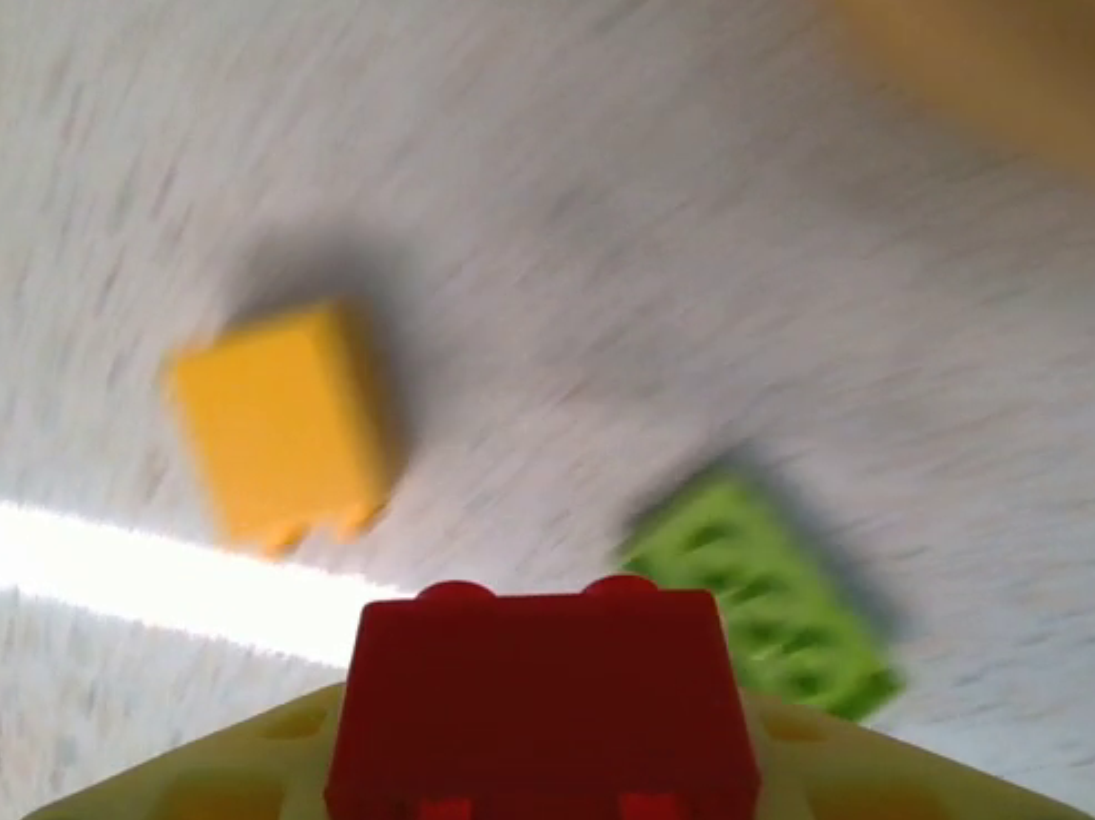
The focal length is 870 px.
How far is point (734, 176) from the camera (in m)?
0.178
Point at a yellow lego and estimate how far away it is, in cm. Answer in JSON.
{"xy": [283, 421], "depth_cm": 15.8}
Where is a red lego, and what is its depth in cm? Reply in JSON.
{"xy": [545, 747], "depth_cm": 6.5}
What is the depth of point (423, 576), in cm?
19.7
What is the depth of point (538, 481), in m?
0.192
